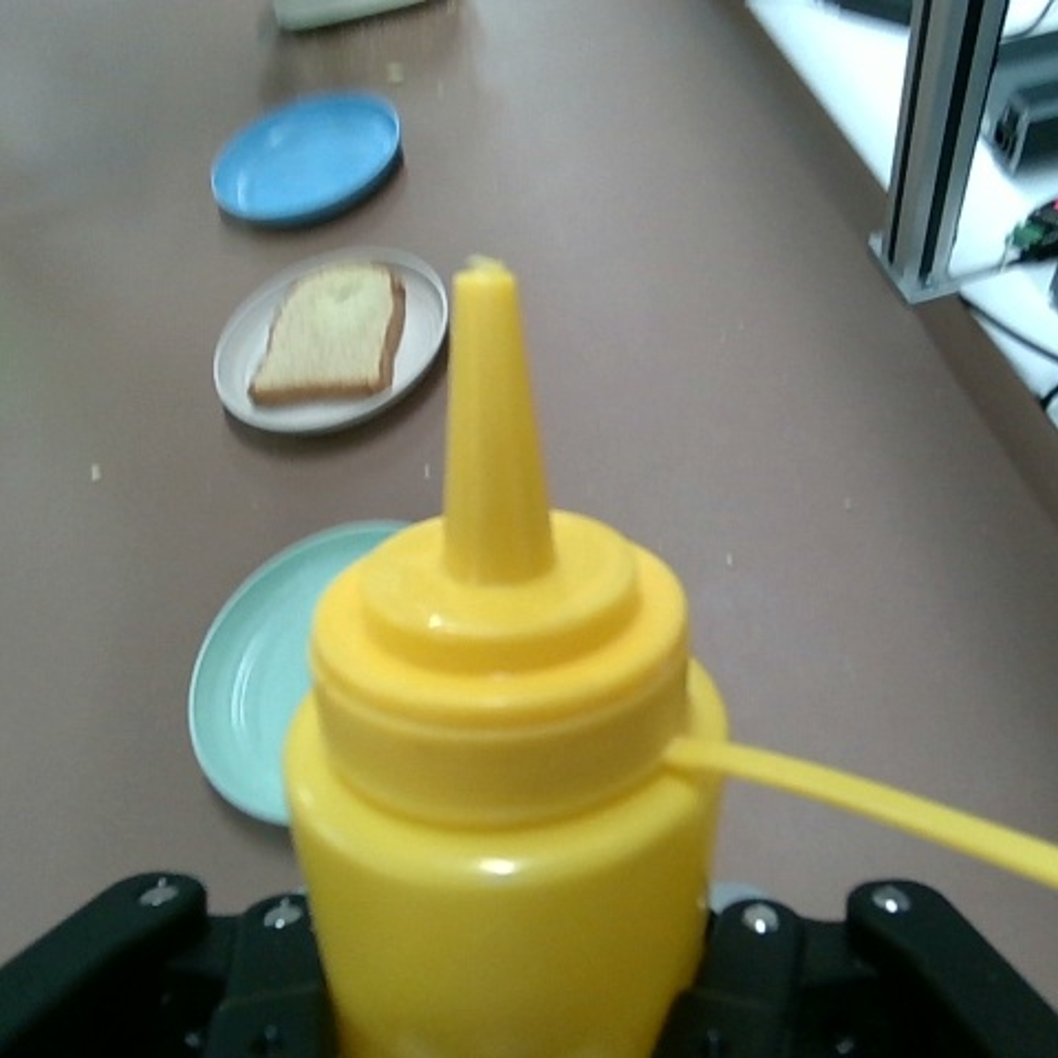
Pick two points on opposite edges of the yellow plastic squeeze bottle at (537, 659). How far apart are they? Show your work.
Actual size ≈ 3.6 cm
Opposite edges: (311, 659), (691, 659)
Size in pixels = 691 − 311 = 380 px
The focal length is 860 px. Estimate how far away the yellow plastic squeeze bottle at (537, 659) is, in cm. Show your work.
Distance from the camera = focal length × actual size / size in pixels = 860 × 3.6 / 380 = 8.1 cm
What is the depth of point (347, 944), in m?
0.086
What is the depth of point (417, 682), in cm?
7.5
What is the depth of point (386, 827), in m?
0.079
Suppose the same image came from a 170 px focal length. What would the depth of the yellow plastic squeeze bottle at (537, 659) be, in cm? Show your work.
Distance from the camera = focal length × actual size / size in pixels = 170 × 3.6 / 380 = 1.6 cm
